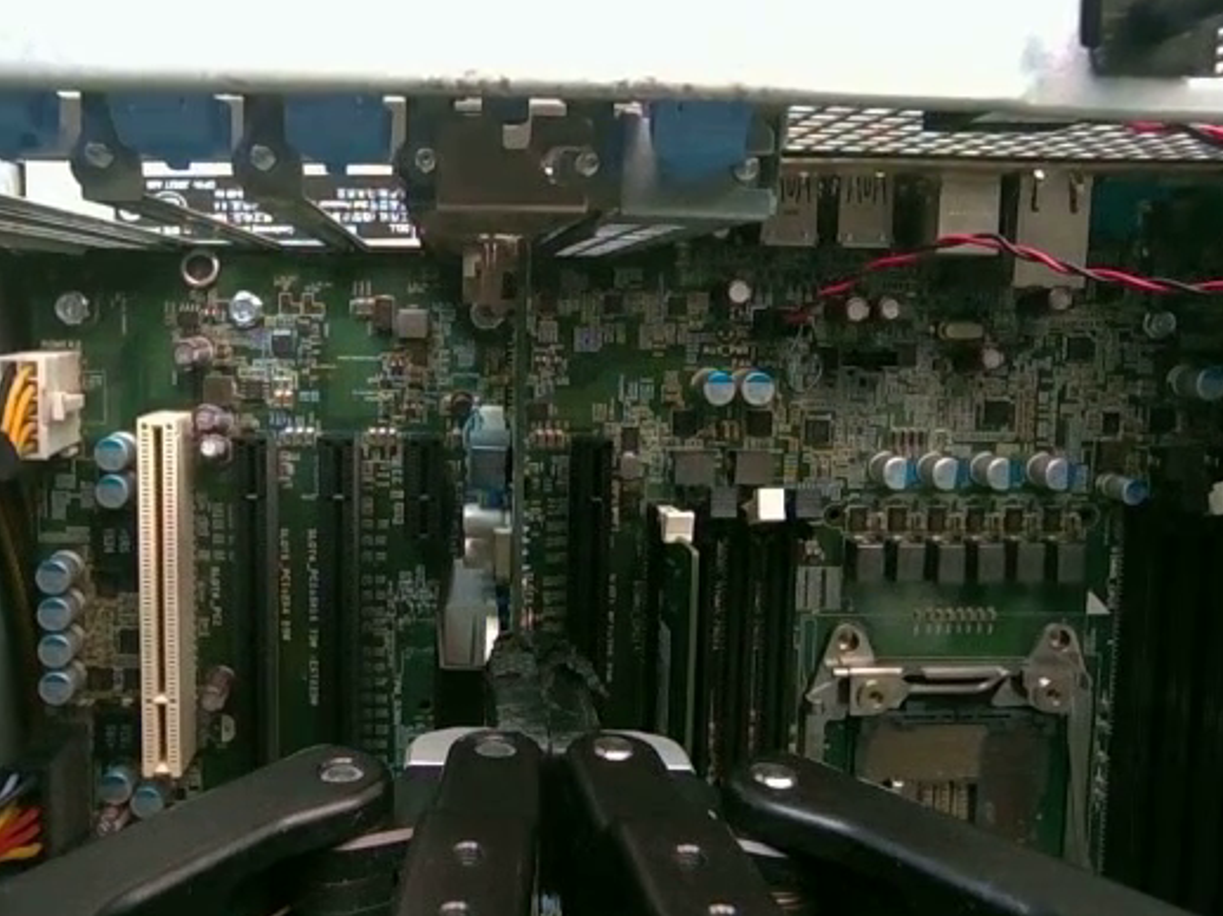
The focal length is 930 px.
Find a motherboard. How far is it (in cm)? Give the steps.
Location: (803, 482)
Edges: (41, 490), (1119, 526)
Size in pixels = √((1119 - 41)² + (526 - 490)²) = 1079 px
Actual size ≈ 27.2 cm
Depth = focal length · actual size / size in pixels = 930 · 27.2 / 1079 = 23.4 cm
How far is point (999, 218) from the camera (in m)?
0.20
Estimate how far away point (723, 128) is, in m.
0.11
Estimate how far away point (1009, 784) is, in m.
0.24
